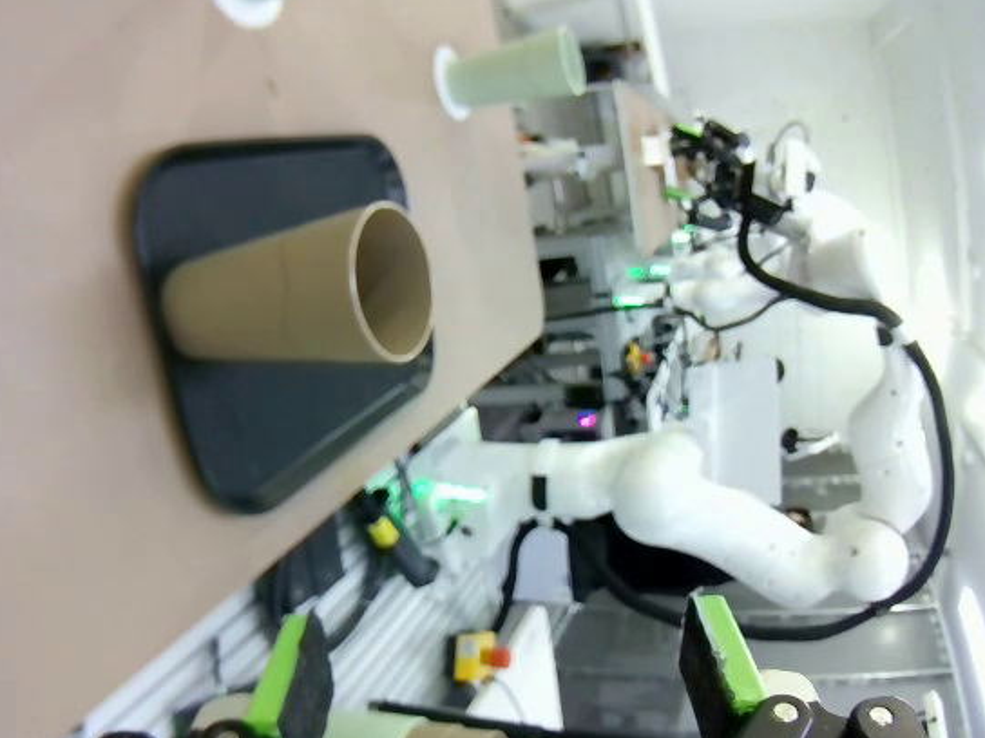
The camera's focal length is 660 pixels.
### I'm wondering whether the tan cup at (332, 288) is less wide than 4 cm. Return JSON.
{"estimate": false}

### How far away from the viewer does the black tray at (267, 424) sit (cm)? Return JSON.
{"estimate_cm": 48.0}

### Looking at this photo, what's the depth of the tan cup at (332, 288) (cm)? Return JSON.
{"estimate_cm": 31.5}

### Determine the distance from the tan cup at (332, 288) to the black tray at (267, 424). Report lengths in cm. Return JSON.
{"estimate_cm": 19.8}

